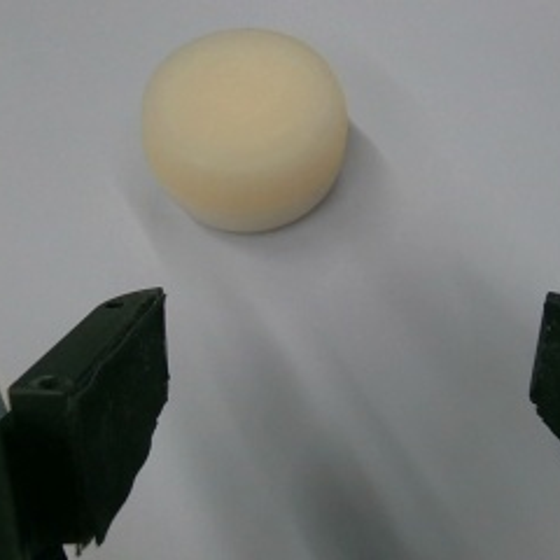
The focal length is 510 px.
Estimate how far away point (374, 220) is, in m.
0.174
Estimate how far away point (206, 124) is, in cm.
14.5
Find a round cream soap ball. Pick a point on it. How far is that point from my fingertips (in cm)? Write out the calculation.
Where the fingertips would meet: at (340, 309), depth: about 11.2 cm
Round cream soap ball: at (243, 99), depth: about 14.7 cm
Ahead = object depth - fingertip depth = 14.7 - 11.2 = 3.5 cm
Right of the fingertips: about -2.5 cm
Down from the fingertips: about -5.9 cm
Total distance = sqrt(ahead^2 + right^2 + down^2) = sqrt(3.5^2 + (-2.5)^2 + (-5.9)^2) = 7.3 cm
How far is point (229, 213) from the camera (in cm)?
15.4
